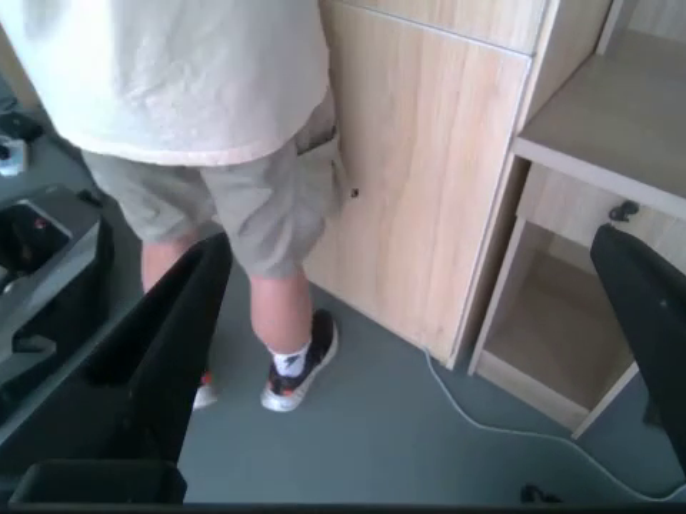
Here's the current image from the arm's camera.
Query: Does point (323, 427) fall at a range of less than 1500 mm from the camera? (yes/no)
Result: Yes
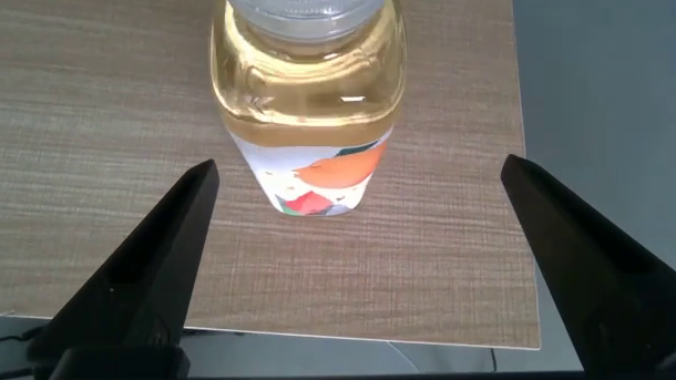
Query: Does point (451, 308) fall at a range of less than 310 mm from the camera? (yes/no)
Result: Yes
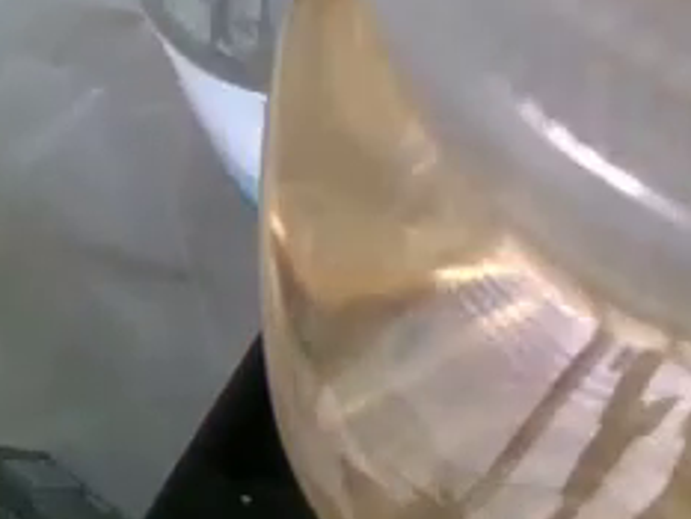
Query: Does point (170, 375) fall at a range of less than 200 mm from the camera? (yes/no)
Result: No
